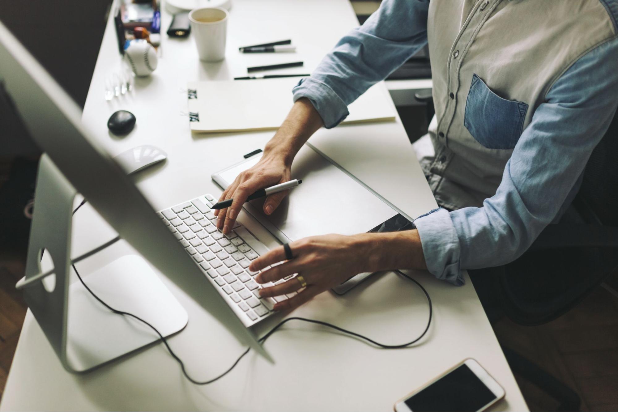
I'd like the distance from the camera to the white keyboard. -> roughly 0.931m
From this vantage point, how far off is the white paper coffee cup? -> roughly 1.319m
From this vantage point, how far off is the black cable? -> roughly 0.856m
distance the spiral notebook located at x=267, y=105 and the monitor stand located at x=73, y=303 -> roughly 0.551m
Check whether the distance from the camera to the spiral notebook exceeds 2m. Answer yes or no. -> no
